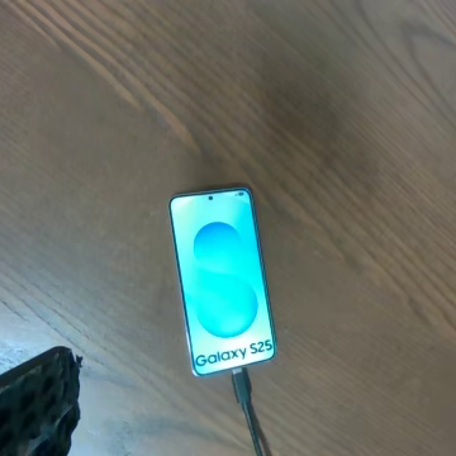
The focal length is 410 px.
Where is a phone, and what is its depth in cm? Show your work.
Position in the image: (217, 242)
Edges: (210, 192), (235, 366)
Size in pixels = sqrt((235 - 210)^2 + (366 - 192)^2) = 176 px
Physical size ≈ 14.3 cm
Depth = focal length * physical size / size in pixels = 410 * 14.3 / 176 = 33.3 cm
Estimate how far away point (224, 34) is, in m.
0.367
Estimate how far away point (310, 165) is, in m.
0.382
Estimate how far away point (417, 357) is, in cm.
39.9
